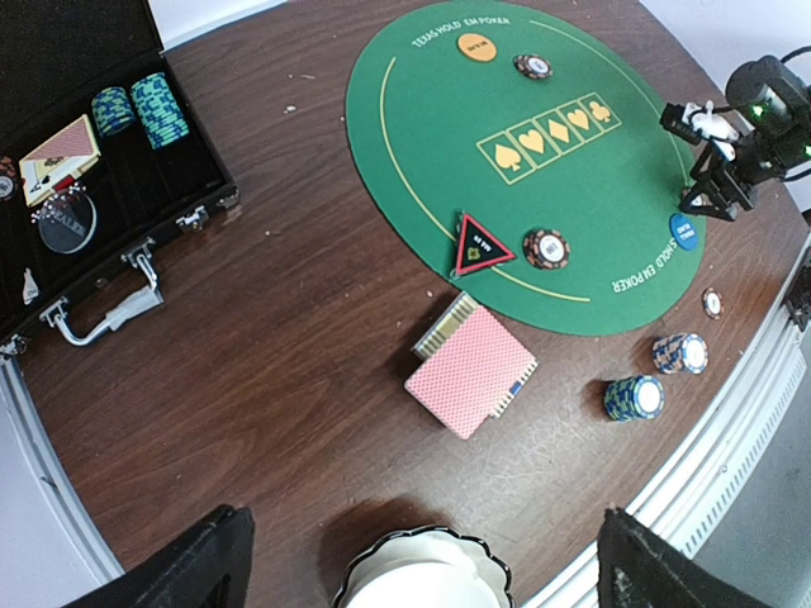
the red-black triangle marker at (479, 252) fingertip range: 0.309 meters
